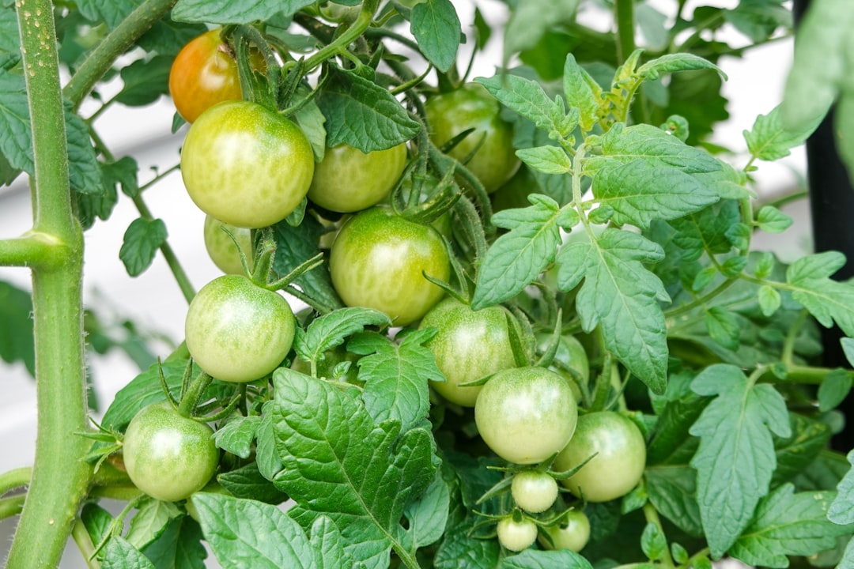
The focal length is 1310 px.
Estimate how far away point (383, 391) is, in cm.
33.5
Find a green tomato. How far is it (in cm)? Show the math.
Position in the image: (246, 163)
Edge pixels: (186, 137), (307, 191)
Span in the image = sqrt((307 - 186)^2 + (191 - 137)^2) = 133 px
Physical span: about 3.4 cm
Distance from the camera = focal length * physical span / span in the image = 1310 * 3.4 / 133 = 33.5 cm
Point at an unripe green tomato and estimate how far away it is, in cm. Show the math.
Position in the image: (238, 329)
Edge pixels: (187, 314), (290, 344)
Span in the image = sqrt((290 - 187)^2 + (344 - 314)^2) = 107 px
Physical span: about 2.8 cm
Distance from the camera = focal length * physical span / span in the image = 1310 * 2.8 / 107 = 34.3 cm
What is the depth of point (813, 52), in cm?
21.3
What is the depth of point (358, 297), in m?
0.363
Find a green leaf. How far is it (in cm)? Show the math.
Position in the image: (734, 450)
Edge pixels: (719, 556), (739, 368)
Span in the image = sqrt((739 - 719)^2 + (556 - 368)^2) = 189 px
Physical span: about 5.5 cm
Distance from the camera = focal length * physical span / span in the image = 1310 * 5.5 / 189 = 38.1 cm
